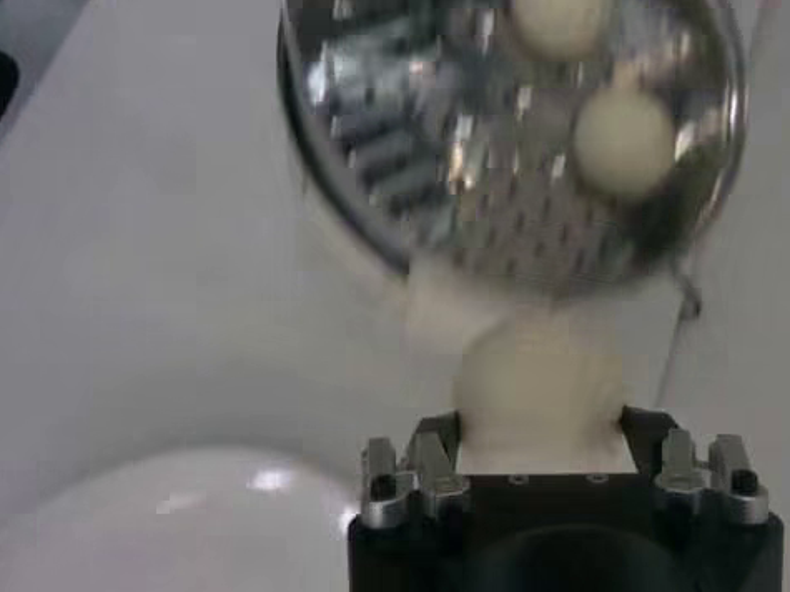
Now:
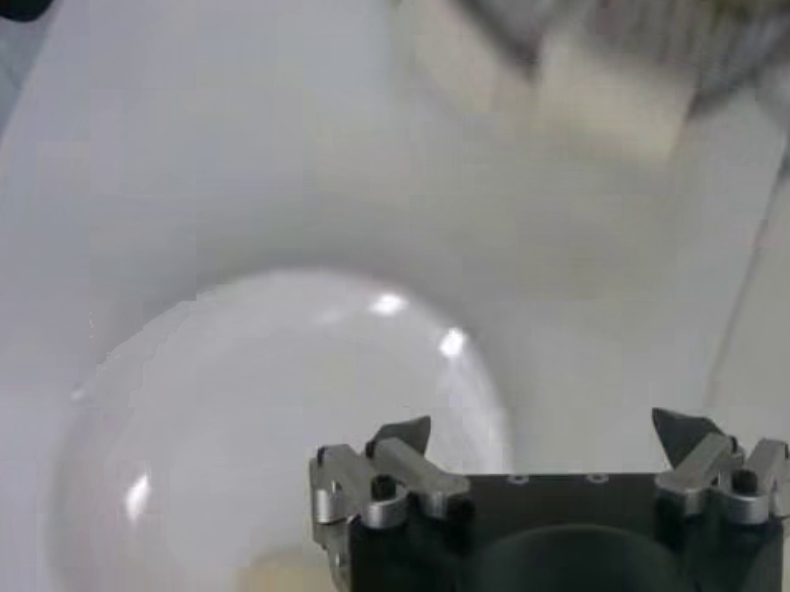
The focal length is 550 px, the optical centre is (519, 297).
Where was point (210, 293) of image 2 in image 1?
[99, 475]
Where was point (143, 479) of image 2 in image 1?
out of view
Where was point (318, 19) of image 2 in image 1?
[230, 201]
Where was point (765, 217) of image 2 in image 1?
[665, 359]
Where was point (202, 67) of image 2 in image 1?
[110, 251]
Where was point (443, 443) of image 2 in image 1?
out of view
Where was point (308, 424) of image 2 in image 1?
out of view
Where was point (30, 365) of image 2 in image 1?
out of view
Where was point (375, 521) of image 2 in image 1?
on the gripper
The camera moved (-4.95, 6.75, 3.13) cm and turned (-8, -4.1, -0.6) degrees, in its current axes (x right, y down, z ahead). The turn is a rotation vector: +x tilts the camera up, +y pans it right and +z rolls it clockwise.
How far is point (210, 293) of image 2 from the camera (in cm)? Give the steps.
In image 1: (99, 475)
Lens distortion: small
Without the rotation = (99, 475) rotated by (8, 4.1, 0.6) degrees = (169, 383)
Disparity in y = 383 - 293 = 90 px
Pixels from centre = 383 - 297 = 86 px
Depth = (focal length · move down - pixels from centre · move ahead) / disparity = (550 · 6.75 - 86 · 3.13) / 90 = (3712.5 - 269.18) / 90 = 3443.32 / 90 = 38.3 cm
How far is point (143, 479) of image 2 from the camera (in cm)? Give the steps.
In image 1: out of view, so can't triangulate
Depth ≈ 37.5 cm
